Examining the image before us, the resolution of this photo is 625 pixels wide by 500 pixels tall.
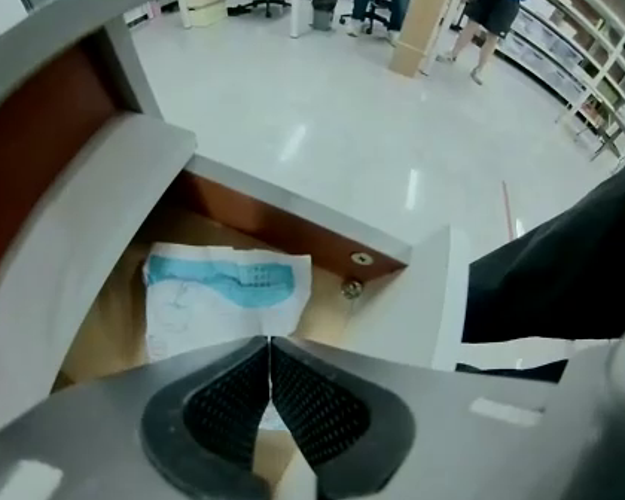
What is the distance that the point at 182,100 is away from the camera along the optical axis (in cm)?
97.7

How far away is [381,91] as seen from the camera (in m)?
1.216

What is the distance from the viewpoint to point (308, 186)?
34.04 inches

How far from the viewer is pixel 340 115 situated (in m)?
1.061

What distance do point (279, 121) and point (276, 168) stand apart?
0.318 m

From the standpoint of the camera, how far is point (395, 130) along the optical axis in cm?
108.0

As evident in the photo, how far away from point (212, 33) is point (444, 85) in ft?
6.825

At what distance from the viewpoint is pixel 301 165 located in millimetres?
899

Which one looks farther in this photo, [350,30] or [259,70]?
[350,30]

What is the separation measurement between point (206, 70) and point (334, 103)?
0.920 meters

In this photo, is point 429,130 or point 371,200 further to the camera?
point 429,130

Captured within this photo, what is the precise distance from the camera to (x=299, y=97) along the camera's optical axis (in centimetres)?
108.0

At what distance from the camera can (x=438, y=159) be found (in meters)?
1.046

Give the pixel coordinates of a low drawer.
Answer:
(290, 213)

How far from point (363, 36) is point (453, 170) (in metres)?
1.710

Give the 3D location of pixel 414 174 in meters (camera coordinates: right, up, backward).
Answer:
(0.474, 0.331, -0.977)

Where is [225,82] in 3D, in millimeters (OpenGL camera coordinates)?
(-495, 1025, -1073)

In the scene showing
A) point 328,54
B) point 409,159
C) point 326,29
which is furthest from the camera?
point 326,29
